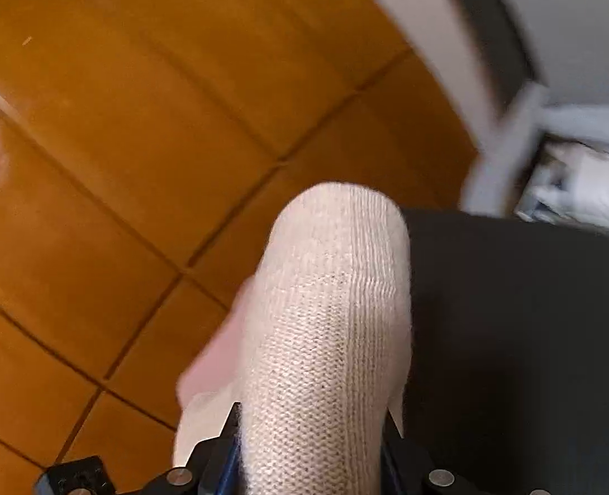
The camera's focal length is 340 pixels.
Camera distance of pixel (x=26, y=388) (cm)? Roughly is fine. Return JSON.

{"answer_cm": 62}

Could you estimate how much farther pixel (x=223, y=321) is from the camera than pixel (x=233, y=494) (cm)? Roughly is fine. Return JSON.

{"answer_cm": 81}

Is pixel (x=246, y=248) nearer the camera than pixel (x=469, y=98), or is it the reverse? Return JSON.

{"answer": "pixel (x=246, y=248)"}

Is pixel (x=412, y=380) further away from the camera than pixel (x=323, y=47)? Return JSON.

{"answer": false}

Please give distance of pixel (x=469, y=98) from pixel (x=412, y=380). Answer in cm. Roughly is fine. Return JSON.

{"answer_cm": 121}

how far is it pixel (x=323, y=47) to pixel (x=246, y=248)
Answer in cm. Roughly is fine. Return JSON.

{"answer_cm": 68}

